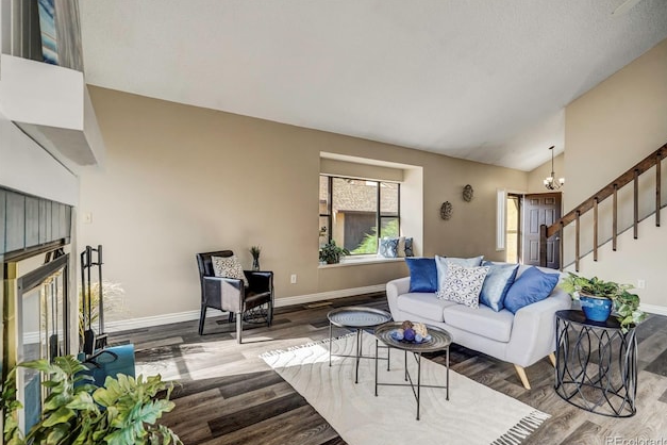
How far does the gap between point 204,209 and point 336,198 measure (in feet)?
7.59

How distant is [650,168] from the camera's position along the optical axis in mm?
4656

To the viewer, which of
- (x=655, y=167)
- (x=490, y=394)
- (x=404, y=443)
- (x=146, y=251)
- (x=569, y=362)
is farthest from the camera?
(x=655, y=167)

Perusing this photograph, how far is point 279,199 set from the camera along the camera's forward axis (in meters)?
4.53

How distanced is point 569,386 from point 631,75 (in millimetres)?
4997

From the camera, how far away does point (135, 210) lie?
360 cm

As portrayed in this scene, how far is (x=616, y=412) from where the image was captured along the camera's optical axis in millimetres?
2065

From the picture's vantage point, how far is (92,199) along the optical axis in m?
3.41

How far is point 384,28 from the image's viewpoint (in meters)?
3.22

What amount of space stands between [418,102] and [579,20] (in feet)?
6.25

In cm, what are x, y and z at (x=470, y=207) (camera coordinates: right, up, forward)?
(293, 33, 695)

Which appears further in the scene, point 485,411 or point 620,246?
point 620,246

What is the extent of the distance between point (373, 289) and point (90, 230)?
4022 millimetres

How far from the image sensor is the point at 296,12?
9.47 ft

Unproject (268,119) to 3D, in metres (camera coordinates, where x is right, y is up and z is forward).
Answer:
(-0.88, 1.39, 4.42)

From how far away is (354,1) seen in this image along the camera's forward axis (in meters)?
2.89

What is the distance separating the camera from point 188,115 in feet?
12.8

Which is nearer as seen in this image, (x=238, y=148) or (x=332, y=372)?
(x=332, y=372)

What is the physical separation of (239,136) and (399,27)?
7.46ft

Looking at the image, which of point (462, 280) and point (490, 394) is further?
point (462, 280)

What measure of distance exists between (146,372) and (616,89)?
7097 millimetres

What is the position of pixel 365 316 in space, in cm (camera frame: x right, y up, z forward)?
(27, -79, 274)

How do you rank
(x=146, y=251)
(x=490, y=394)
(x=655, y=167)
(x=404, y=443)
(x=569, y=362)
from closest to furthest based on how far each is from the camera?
(x=404, y=443)
(x=490, y=394)
(x=569, y=362)
(x=146, y=251)
(x=655, y=167)
